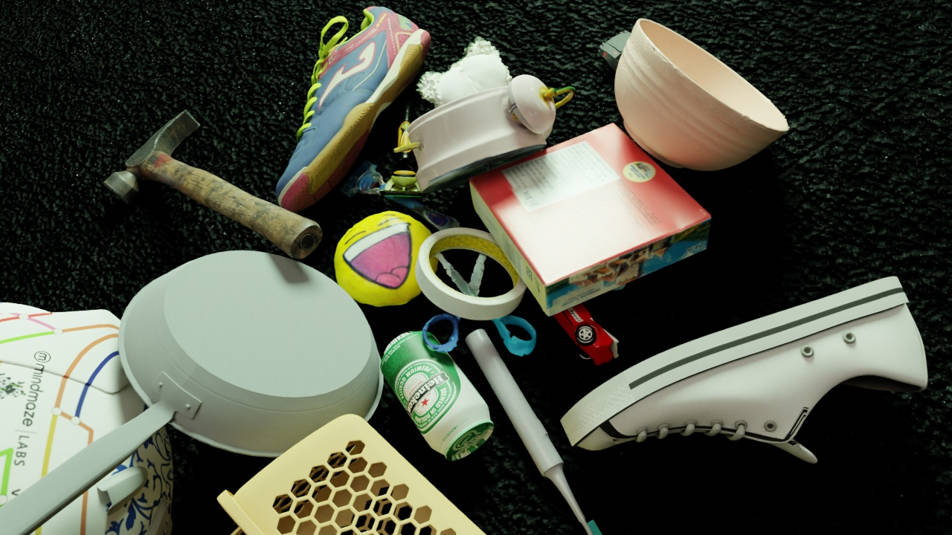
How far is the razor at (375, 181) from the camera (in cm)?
65.1
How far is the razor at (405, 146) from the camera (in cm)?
67.1
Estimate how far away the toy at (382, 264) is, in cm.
61.0
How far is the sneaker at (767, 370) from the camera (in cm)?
46.6
